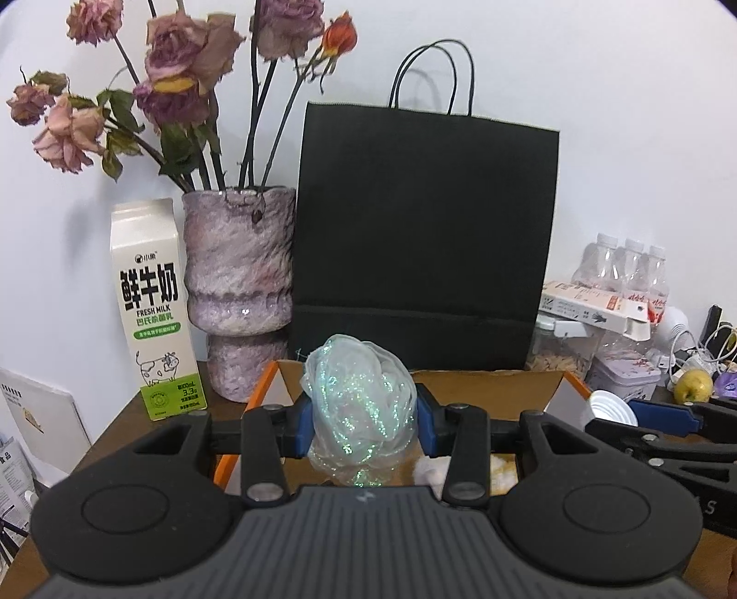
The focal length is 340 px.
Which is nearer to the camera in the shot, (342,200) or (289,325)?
(342,200)

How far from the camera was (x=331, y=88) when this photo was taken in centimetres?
36.3

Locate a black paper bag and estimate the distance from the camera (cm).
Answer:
(424, 240), 31.8 cm

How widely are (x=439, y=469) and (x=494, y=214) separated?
9.15 inches

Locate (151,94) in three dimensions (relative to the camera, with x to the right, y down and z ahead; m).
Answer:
(-0.160, -0.159, 0.181)

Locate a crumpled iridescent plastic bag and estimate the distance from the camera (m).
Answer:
(362, 410), 0.122 m

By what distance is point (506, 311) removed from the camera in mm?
333

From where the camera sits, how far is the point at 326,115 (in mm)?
286

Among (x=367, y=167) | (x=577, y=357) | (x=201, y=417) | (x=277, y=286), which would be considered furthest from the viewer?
(x=577, y=357)

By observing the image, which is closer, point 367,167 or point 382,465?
point 382,465

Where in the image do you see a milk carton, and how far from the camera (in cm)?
(152, 308), 29.2 cm

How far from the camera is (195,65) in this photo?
0.600ft

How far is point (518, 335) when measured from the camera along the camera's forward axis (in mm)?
340

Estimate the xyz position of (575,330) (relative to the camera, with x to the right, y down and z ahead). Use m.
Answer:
(0.236, 0.026, 0.337)

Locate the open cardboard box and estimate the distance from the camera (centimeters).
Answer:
[488, 381], 34.4 centimeters

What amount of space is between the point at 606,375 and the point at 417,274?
0.977 ft

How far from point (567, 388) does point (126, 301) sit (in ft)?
1.55

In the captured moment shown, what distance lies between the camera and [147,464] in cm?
5.9

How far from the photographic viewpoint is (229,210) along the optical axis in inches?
11.51

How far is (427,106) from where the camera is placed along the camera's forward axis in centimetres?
37.2

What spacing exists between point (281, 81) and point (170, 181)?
0.670 ft
